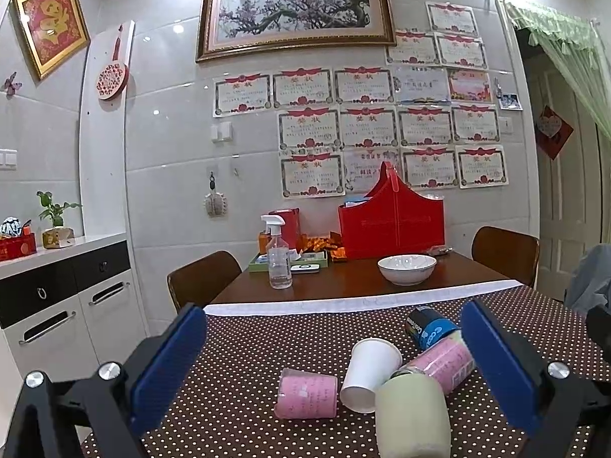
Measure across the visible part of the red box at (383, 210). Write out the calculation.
Physical span ≈ 42.5 cm
Endpoints: (338, 216), (443, 203)
Span in the image = √((443 − 338)² + (216 − 203)²) = 106 px
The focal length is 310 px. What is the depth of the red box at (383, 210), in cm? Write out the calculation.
Depth = focal length × physical span ÷ span in the image = 310 × 42.5 ÷ 106 = 124.3 cm
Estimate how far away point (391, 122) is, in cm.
135.8
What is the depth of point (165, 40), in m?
1.28
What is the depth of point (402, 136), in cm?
136.5
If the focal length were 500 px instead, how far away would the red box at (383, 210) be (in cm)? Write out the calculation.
Depth = focal length × physical span ÷ span in the image = 500 × 42.5 ÷ 106 = 200.5 cm
